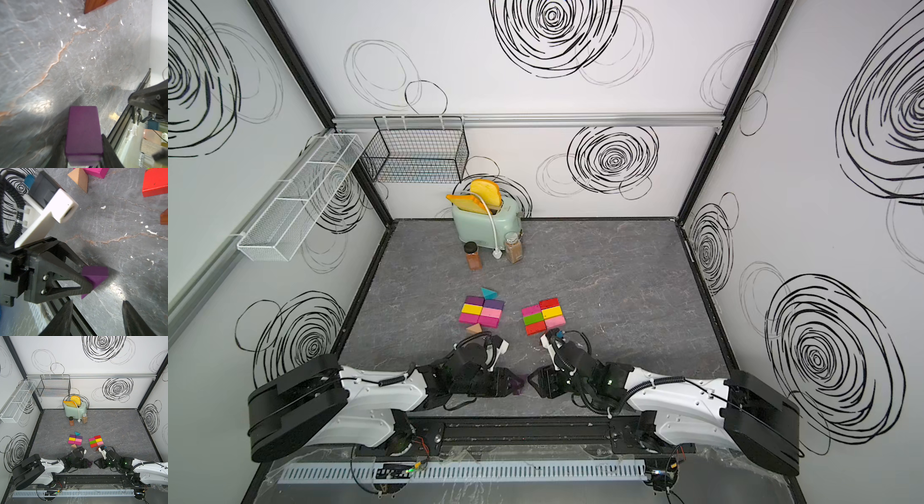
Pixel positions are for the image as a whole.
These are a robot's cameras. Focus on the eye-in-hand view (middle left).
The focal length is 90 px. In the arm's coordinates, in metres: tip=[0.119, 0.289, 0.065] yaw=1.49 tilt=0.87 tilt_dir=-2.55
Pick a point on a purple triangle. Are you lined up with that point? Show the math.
Purple triangle: pixel (95, 275)
Spot straight below the gripper: (120, 294)
Offset right in the image ≈ -0.024 m
Offset up in the image ≈ 0.025 m
Image right, in the arm's axes = (cos(yaw), sin(yaw)) = (cos(1.49), sin(1.49)) = (0.081, 0.997)
Image up, in the arm's axes = (-sin(yaw), cos(yaw)) = (-0.997, 0.081)
Move = offset right · image right + offset up · image up = -0.024 · (0.081, 0.997) + 0.025 · (-0.997, 0.081) = (-0.027, -0.022) m
New position = tip + move = (0.119, 0.289) + (-0.027, -0.022) = (0.092, 0.267) m
Distance to move = √((-0.027)² + (-0.022)²) = 0.035 m
Lined up (within 0.02 m)? 0.035 ≥ 0.02, so no
